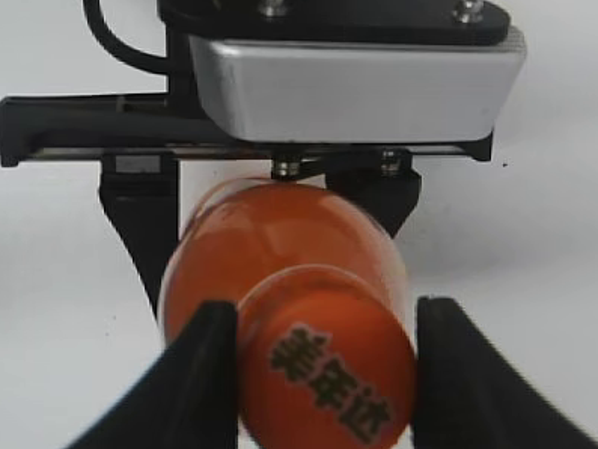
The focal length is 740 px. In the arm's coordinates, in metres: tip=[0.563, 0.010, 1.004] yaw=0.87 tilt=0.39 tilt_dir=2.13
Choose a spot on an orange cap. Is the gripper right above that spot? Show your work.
Orange cap: at (327, 362)
Where the gripper would land: (329, 356)
Gap right in the image ~ -0.002 m
Gap up in the image ~ 0.002 m
Image right, in the arm's axes = (cos(yaw), sin(yaw)) = (cos(0.87), sin(0.87)) = (0.645, 0.764)
Image up, in the arm's axes = (-sin(yaw), cos(yaw)) = (-0.764, 0.645)
Move = gap right * image right + gap up * image up = -0.002 * (0.645, 0.764) + 0.002 * (-0.764, 0.645) = (-0.003, 0.000) m
Target = tip + move = (0.563, 0.010) + (-0.003, 0.000) = (0.560, 0.010) m
Distance to move = sqrt((-0.003)**2 + 0.000**2) = 0.003 m
Lined up (within 0.02 m)? 0.003 < 0.02, so yes
